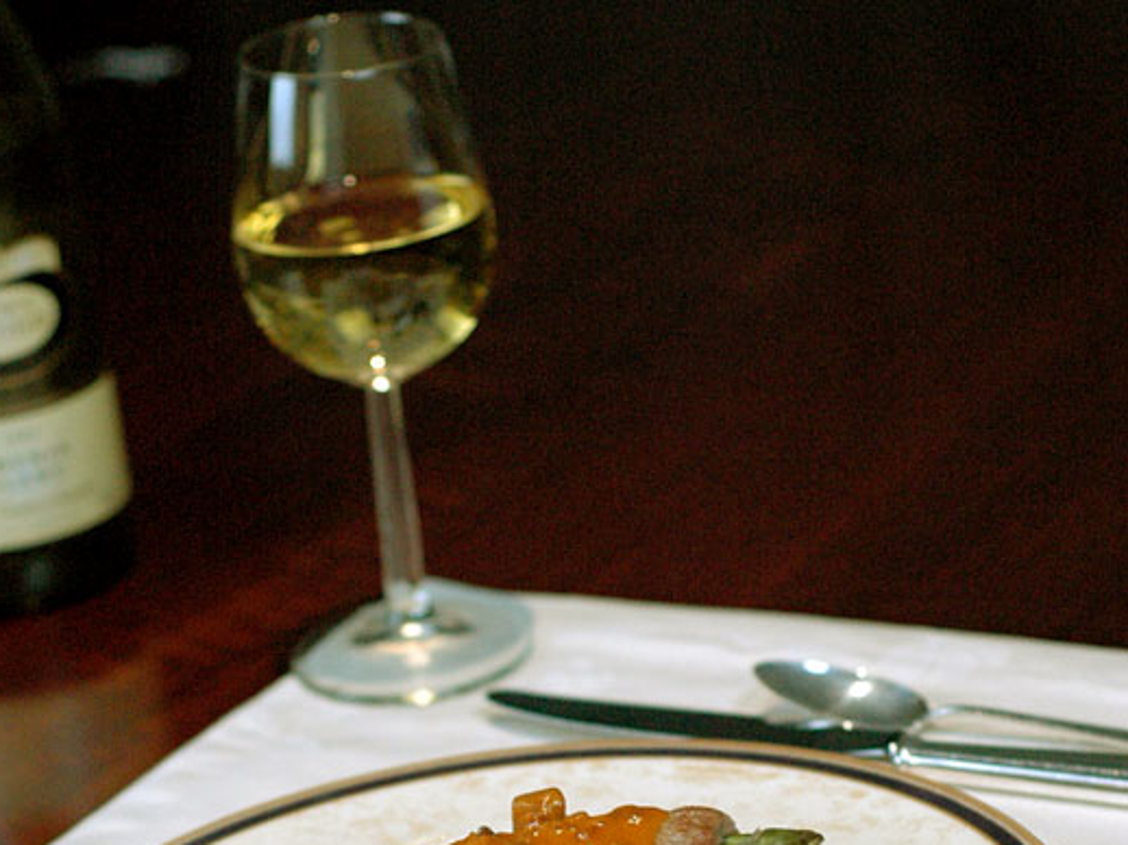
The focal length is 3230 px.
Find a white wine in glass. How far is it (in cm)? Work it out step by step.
Position in the image: (371, 305)
Endpoints: (338, 18), (423, 697)
Size in pixels = √((423 - 338)² + (697 - 18)²) = 684 px
Physical size ≈ 20.7 cm
Depth = focal length × physical size / size in pixels = 3230 × 20.7 / 684 = 97.8 cm
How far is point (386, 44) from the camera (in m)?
0.98
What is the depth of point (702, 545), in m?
1.09
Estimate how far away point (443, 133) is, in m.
0.97
